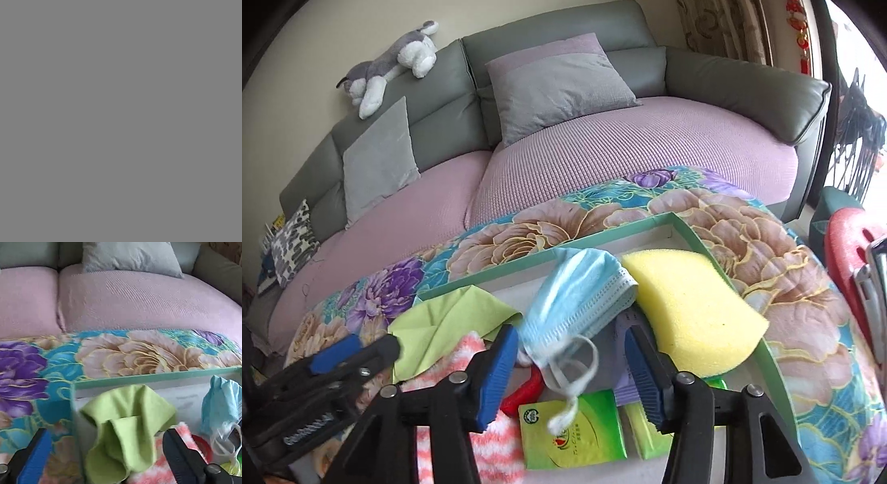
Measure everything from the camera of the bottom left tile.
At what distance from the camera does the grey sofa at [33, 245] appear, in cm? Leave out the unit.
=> 64
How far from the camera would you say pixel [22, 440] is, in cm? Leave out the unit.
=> 17
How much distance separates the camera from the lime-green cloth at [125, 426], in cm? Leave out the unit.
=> 15
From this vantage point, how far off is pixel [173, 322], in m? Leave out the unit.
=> 0.44
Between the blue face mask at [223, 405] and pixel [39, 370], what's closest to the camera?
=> blue face mask at [223, 405]
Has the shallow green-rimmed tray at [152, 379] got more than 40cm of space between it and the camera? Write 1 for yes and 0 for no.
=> 0
